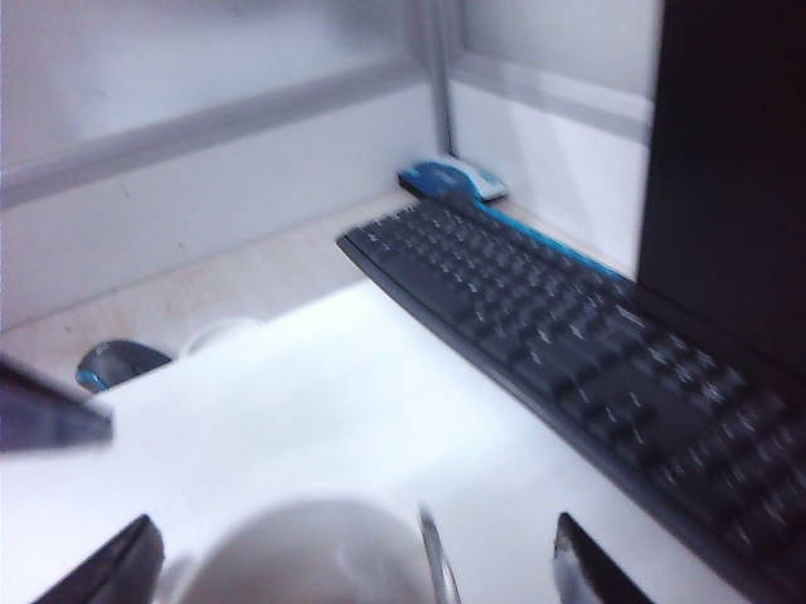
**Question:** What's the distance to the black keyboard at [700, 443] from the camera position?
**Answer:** The distance from the camera to the black keyboard at [700, 443] comes out to 29.9 centimetres.

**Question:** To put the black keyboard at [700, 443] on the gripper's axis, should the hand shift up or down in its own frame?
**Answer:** In the end effector's frame, pointing straight at the black keyboard at [700, 443] requires the gripper to move down.

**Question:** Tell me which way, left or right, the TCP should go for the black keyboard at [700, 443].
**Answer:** The black keyboard at [700, 443] is positioned to the gripper's right.

